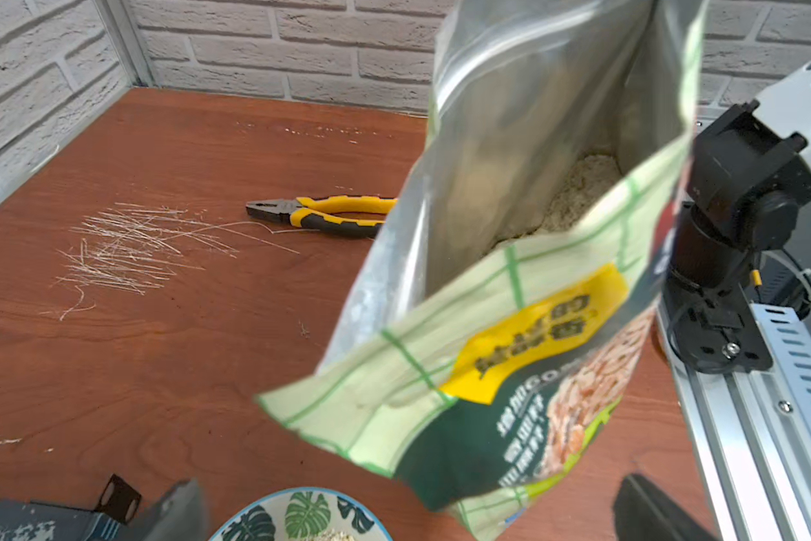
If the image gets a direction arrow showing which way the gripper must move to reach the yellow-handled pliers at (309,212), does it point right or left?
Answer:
Left.
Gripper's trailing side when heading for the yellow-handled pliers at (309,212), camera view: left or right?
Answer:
Right.
